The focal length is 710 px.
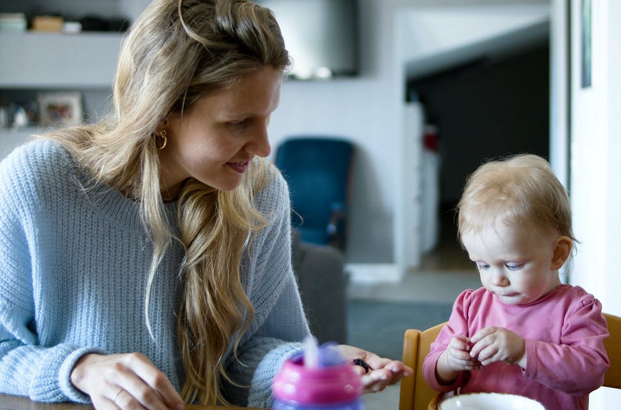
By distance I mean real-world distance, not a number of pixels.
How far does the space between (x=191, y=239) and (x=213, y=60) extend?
332mm

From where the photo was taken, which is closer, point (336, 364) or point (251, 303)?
point (336, 364)

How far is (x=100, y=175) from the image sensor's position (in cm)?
120

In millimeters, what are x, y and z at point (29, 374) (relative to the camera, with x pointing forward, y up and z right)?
(1046, -251, -414)

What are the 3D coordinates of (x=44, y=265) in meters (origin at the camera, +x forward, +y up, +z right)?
(1.16, -0.10, -0.43)

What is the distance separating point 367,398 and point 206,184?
1.94 m

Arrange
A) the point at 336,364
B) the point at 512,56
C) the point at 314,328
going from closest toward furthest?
the point at 336,364 < the point at 314,328 < the point at 512,56

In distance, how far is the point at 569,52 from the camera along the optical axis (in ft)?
11.7

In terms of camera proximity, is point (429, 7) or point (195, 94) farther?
point (429, 7)

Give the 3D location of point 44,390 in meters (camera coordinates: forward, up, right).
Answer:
(1.01, -0.26, -0.38)

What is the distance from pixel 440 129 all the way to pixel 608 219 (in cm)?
745

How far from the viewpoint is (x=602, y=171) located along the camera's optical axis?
1751mm

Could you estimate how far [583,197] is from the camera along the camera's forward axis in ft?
7.55

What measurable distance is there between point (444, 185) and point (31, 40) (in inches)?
218

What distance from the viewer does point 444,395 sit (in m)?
0.96

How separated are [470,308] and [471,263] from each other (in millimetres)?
4619

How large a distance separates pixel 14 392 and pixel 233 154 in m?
0.49

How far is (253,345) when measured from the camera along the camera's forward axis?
4.24 feet

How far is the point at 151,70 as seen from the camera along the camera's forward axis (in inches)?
43.4

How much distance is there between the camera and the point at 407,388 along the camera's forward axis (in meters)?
1.06

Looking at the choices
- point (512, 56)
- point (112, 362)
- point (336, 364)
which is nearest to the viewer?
point (336, 364)

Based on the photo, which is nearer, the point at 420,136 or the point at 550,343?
the point at 550,343

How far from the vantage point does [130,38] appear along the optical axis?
1139 millimetres
